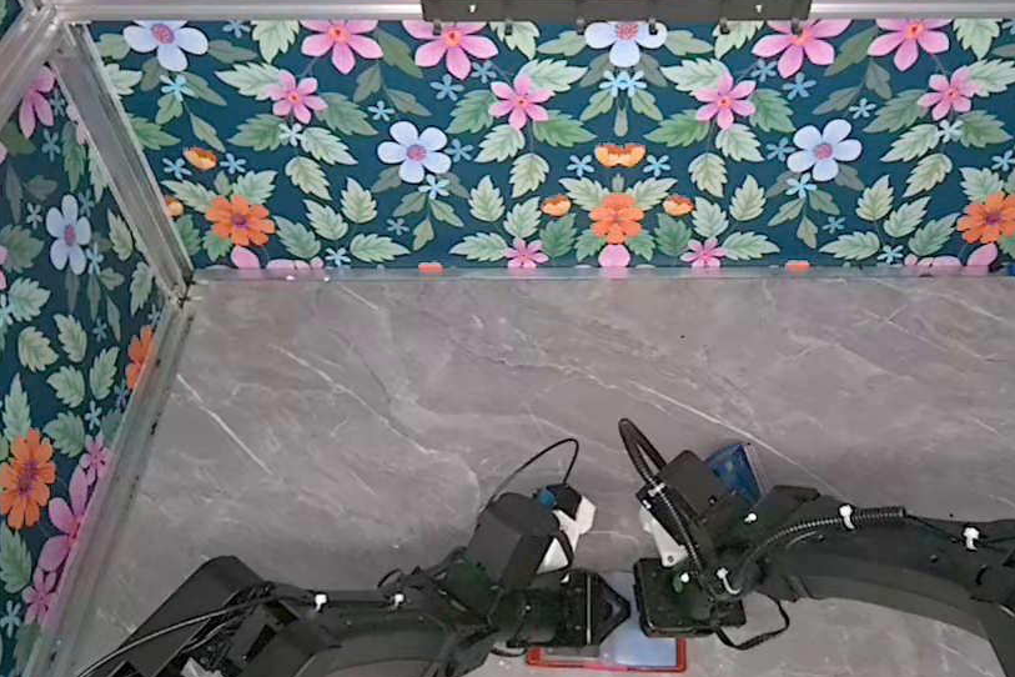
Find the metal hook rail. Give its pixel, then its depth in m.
(733, 9), 0.935 m
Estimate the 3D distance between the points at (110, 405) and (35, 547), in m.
0.211
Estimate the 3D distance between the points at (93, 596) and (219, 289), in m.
0.440
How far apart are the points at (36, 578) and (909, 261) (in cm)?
114.0
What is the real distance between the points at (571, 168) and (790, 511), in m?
0.608
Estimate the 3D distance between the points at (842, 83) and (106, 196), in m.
0.887
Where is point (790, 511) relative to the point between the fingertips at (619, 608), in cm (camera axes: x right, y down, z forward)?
11.5, -13.4, -22.4
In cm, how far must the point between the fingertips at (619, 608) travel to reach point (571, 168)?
54.7
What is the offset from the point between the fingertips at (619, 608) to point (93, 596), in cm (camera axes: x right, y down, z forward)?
-55.8, 0.5, 6.9
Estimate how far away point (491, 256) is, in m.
1.257
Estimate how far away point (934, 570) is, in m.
0.551
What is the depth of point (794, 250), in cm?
125.0
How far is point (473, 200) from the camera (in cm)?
117.7
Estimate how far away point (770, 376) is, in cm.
113.4
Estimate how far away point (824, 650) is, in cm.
91.3
